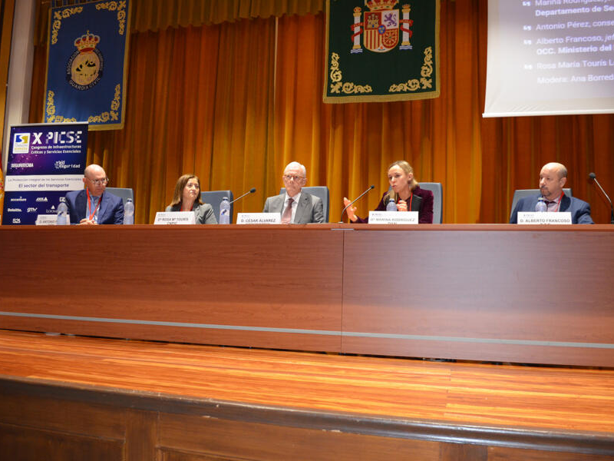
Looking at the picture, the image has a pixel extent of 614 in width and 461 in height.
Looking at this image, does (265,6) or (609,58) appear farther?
(265,6)

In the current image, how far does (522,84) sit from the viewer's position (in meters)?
3.13

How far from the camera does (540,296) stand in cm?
184

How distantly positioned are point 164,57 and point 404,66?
2411mm

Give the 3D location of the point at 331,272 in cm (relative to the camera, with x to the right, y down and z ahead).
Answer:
(10, 17, 202)

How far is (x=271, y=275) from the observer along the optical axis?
2092mm

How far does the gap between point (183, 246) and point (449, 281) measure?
1.14 m

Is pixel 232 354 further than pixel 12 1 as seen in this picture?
No

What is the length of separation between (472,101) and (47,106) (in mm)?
3951

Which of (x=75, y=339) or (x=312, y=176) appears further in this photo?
(x=312, y=176)

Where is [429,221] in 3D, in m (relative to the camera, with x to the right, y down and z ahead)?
(0.71, -0.05, 2.89)

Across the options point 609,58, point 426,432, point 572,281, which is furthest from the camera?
point 609,58

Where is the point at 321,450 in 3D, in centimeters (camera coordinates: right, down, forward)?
(3, 49, 111)

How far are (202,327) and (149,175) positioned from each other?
3168 millimetres

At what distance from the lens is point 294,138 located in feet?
14.6

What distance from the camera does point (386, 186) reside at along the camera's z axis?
419 cm

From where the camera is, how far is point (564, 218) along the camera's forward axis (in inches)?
76.9

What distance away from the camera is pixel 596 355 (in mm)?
1781

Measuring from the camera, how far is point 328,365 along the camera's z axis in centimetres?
181

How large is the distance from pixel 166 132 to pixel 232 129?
0.76 meters

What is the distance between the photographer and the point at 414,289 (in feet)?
6.35

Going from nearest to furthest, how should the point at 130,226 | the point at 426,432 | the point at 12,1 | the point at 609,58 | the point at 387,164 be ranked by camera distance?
the point at 426,432 < the point at 130,226 < the point at 609,58 < the point at 387,164 < the point at 12,1

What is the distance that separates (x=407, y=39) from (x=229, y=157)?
1.87 metres
